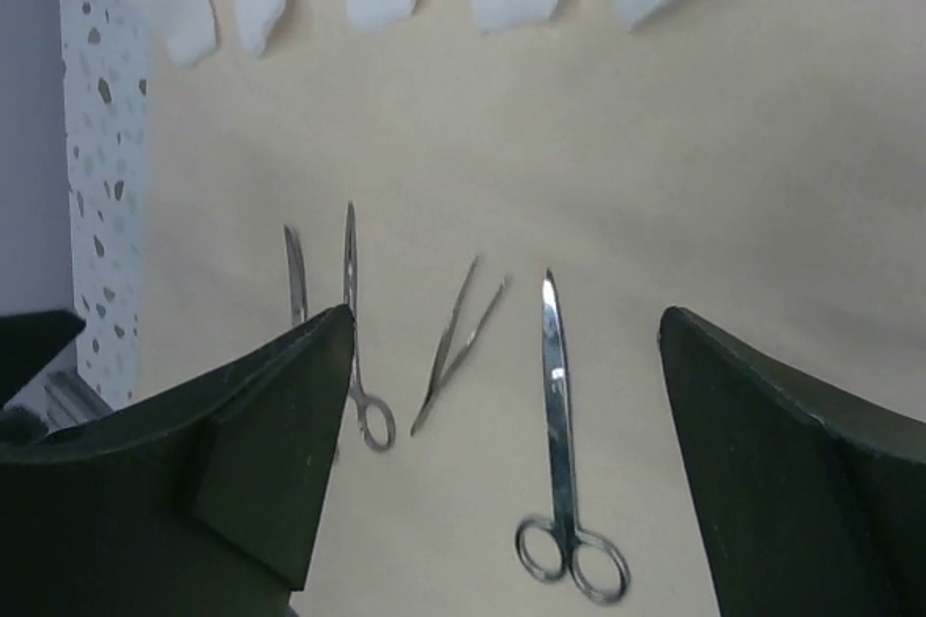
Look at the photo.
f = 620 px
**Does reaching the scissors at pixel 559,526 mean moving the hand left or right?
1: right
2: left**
1: right

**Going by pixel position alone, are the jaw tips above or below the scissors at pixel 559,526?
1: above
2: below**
1: above

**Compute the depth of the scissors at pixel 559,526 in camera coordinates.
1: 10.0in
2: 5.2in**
1: 10.0in

